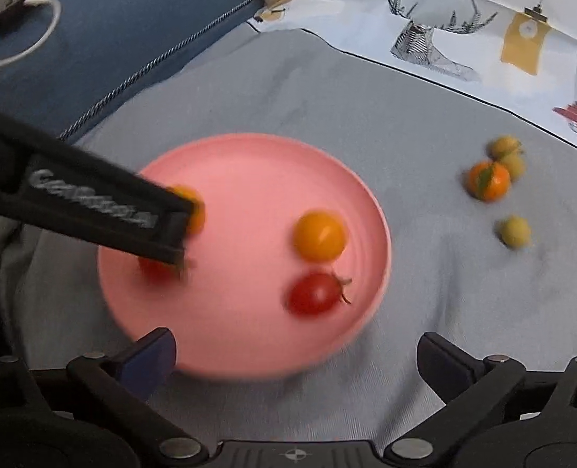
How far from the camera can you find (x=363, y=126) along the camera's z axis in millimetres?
379

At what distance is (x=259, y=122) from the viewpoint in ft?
1.22

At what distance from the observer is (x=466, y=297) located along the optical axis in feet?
0.86

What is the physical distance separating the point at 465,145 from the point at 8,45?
0.43 meters

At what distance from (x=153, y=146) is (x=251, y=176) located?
0.10 m

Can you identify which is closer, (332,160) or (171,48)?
(332,160)

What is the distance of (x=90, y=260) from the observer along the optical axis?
0.26 m

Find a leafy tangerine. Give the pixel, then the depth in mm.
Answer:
(488, 179), 312 mm

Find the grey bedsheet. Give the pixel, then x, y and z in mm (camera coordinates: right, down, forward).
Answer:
[354,109], at (69, -130, 394)

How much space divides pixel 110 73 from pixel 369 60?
31.1cm

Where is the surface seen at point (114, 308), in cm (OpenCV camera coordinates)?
(-10.7, 4.5, 22.2)

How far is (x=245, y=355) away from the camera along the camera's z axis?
229mm

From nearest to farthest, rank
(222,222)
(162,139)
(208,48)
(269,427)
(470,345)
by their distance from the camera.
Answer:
(269,427)
(470,345)
(222,222)
(162,139)
(208,48)

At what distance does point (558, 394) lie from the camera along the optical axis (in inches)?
2.58

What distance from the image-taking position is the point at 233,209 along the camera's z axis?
296 mm

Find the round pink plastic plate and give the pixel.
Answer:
[249,341]

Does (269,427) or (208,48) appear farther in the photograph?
(208,48)

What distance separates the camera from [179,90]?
0.37 metres

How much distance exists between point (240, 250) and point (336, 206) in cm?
7.9

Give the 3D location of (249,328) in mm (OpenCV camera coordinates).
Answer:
(-25, 59, 243)
